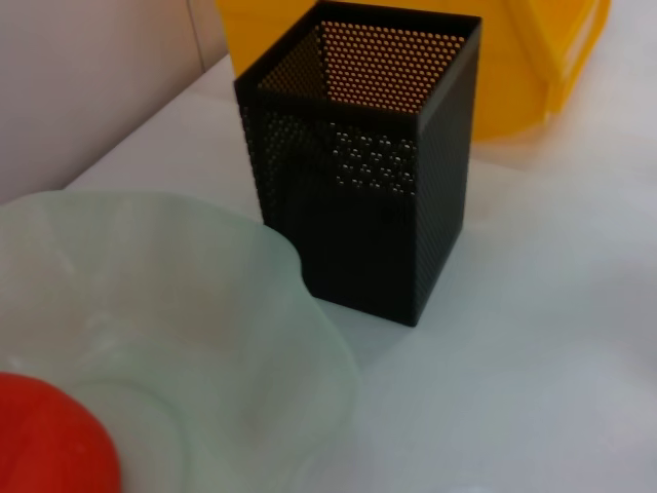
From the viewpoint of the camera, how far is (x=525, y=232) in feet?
1.013

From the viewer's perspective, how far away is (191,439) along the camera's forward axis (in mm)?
245

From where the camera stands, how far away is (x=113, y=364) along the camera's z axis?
274mm

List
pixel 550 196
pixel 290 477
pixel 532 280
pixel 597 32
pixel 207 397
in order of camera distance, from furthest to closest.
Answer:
pixel 597 32, pixel 550 196, pixel 532 280, pixel 207 397, pixel 290 477

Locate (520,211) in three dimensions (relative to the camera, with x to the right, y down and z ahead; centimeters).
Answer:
(10.2, -1.9, 32.0)

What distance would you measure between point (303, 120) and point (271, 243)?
52 millimetres

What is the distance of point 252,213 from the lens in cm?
33.9

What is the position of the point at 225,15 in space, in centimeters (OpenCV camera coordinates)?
(-5.8, -14.1, 38.1)

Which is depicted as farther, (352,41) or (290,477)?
(352,41)

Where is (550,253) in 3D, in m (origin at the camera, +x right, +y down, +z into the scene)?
(0.108, 0.002, 0.297)

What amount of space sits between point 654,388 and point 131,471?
0.202m

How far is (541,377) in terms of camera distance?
25.1 centimetres

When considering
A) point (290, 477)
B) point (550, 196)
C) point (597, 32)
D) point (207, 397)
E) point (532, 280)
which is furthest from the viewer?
point (597, 32)

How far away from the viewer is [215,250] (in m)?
0.258

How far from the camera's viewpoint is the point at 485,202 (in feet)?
1.075

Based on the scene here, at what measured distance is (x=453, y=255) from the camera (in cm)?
30.3

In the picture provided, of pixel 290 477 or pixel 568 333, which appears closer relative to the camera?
pixel 290 477

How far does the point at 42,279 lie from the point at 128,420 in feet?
0.239

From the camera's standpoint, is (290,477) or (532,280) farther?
(532,280)

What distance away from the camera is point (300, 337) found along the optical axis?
0.220 meters

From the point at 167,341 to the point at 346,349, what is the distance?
0.343 feet

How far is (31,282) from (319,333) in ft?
0.454

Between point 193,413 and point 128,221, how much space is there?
3.42 inches
